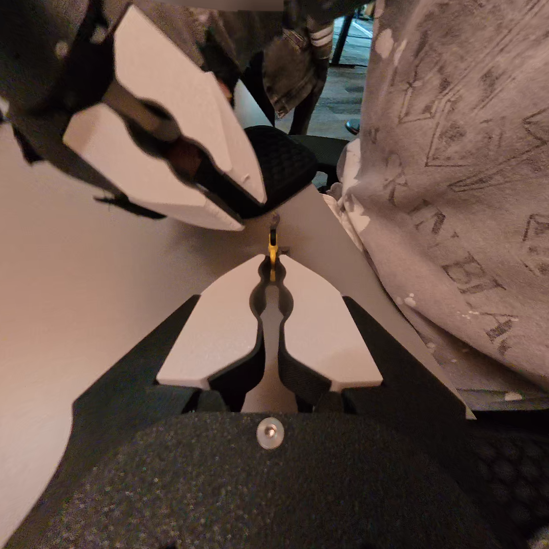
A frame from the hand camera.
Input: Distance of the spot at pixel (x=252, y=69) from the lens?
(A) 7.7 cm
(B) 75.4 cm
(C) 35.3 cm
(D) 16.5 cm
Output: (B)
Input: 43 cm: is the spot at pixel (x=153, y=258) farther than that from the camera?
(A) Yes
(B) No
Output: (B)
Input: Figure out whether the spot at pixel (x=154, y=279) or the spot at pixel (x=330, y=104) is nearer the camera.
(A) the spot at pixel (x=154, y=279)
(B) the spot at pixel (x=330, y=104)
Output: (A)
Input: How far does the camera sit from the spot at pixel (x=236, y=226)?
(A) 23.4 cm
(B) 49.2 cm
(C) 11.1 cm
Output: (C)
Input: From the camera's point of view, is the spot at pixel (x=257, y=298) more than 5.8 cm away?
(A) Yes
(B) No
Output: (A)
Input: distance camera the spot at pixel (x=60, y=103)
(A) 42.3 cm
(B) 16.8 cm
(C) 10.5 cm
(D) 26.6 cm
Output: (C)
